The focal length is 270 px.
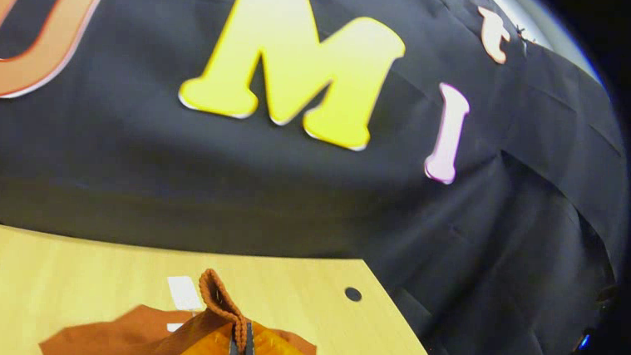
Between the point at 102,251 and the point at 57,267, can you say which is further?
the point at 102,251

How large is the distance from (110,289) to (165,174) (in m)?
0.27

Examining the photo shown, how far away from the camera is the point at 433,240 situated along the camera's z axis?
0.92 meters

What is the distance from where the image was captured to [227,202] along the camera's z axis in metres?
0.49

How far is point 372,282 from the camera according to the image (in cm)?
71.4

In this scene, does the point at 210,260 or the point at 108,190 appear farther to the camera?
the point at 210,260

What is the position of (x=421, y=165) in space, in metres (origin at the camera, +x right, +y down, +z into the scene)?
(0.285, -0.042, 0.671)

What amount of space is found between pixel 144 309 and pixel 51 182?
311 mm

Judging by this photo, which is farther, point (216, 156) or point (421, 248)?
point (421, 248)

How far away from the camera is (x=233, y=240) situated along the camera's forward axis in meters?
0.54

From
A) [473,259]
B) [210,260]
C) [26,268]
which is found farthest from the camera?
[473,259]

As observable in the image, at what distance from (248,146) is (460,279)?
3.205ft

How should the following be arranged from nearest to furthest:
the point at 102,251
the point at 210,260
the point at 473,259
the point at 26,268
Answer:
the point at 26,268 → the point at 102,251 → the point at 210,260 → the point at 473,259

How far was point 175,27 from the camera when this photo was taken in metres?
0.30

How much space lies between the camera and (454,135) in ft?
2.22

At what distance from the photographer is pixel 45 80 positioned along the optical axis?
0.21 meters

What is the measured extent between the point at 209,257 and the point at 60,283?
0.34m

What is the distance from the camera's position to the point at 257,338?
0.338ft

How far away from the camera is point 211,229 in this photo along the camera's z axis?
50.8 cm

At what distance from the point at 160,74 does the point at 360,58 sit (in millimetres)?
348

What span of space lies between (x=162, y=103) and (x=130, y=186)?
17.5 cm

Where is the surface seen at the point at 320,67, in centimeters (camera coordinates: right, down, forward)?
(2.0, -21.9, 43.6)

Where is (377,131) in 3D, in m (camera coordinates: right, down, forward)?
(0.136, -0.111, 0.553)
